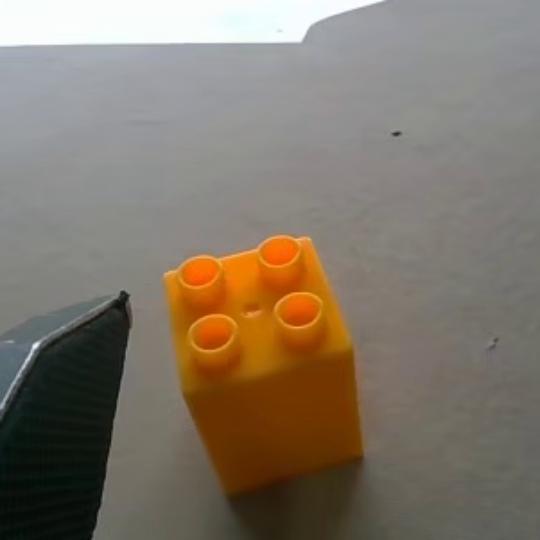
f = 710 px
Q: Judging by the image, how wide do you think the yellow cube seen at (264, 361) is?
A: 3.1 centimetres
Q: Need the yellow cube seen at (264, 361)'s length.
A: 4.8 centimetres
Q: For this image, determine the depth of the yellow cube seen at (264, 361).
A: 12.5 centimetres
